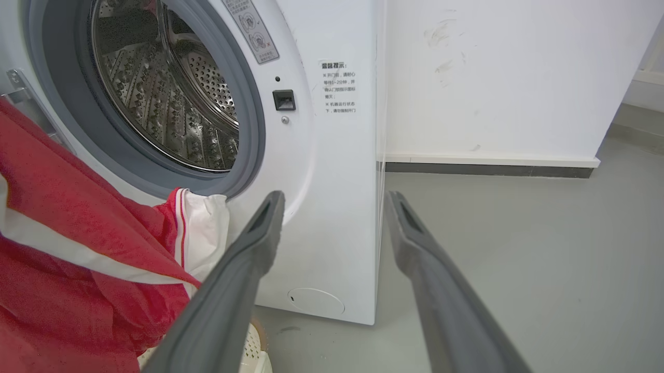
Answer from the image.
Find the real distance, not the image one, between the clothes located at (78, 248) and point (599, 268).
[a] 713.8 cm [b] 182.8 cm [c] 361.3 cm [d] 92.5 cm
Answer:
[d] 92.5 cm
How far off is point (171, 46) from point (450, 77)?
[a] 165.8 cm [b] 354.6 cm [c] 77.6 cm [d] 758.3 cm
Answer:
[c] 77.6 cm
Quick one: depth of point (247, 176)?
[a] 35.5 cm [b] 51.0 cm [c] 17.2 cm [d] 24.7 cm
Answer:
[a] 35.5 cm
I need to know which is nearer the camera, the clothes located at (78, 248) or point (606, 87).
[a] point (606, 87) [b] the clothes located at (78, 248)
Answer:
[b] the clothes located at (78, 248)
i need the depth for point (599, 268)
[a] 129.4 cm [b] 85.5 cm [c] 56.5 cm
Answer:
[c] 56.5 cm
